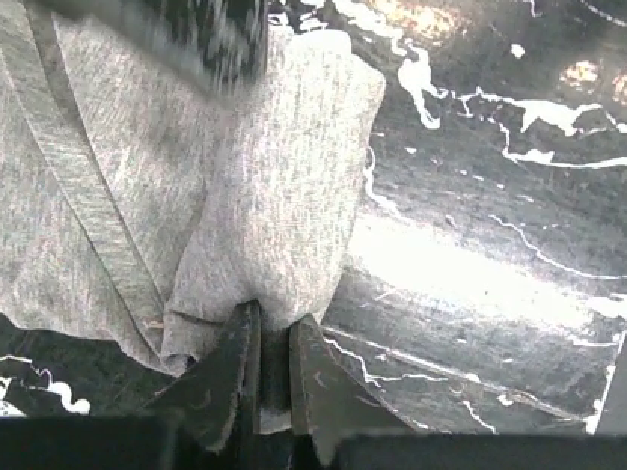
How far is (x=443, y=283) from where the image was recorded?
16.5 centimetres

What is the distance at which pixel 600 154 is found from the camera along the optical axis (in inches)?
6.67

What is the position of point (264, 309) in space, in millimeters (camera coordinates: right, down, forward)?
(-11, 17, 136)

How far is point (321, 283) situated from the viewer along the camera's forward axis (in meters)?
0.139

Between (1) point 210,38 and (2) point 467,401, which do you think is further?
(2) point 467,401

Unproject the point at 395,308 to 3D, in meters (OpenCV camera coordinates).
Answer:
(0.023, 0.020, 0.164)

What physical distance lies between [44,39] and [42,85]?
0.012 meters

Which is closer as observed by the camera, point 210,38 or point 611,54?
point 210,38

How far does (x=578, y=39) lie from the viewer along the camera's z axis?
0.562ft

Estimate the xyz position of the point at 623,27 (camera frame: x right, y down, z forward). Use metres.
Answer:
(0.088, -0.059, 0.172)

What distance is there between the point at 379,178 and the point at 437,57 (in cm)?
3.8

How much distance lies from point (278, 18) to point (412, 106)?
0.149 feet

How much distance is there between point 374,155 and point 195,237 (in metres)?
0.056

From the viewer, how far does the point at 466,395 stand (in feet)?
0.536

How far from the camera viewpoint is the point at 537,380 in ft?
0.539

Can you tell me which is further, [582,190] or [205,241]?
[582,190]

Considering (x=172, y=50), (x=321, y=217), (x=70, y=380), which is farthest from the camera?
(x=70, y=380)

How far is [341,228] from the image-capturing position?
0.141 m

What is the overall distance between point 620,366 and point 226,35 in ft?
0.516

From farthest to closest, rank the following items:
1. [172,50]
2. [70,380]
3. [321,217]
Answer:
[70,380], [321,217], [172,50]

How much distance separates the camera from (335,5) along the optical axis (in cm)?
16.9

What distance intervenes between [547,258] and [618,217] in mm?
23

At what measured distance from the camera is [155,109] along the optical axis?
15.3 centimetres
